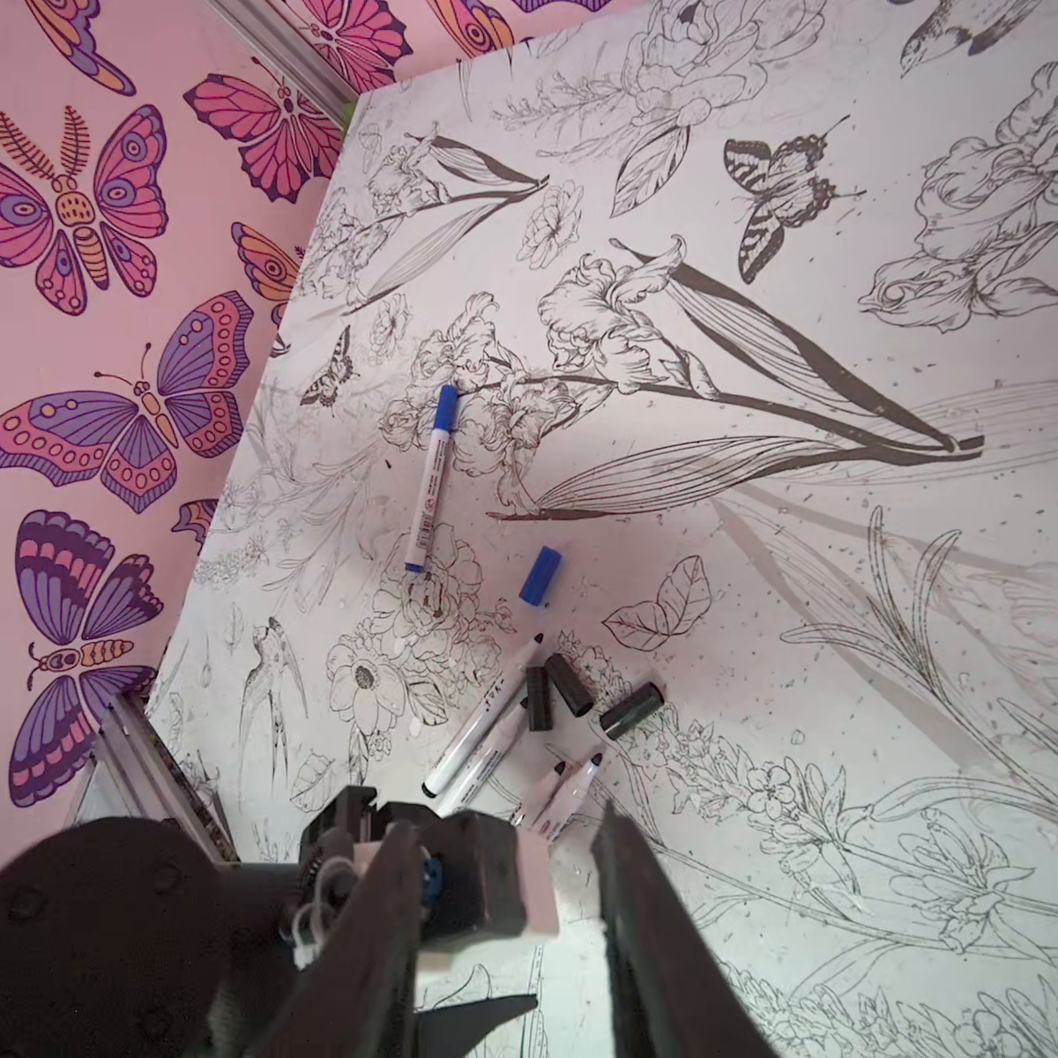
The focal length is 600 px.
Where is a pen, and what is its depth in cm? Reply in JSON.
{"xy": [448, 391], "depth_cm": 46.2}
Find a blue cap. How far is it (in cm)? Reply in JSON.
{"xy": [548, 560], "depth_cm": 37.0}
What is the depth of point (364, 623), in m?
0.47
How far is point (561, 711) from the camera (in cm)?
35.3
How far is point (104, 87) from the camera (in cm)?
57.7
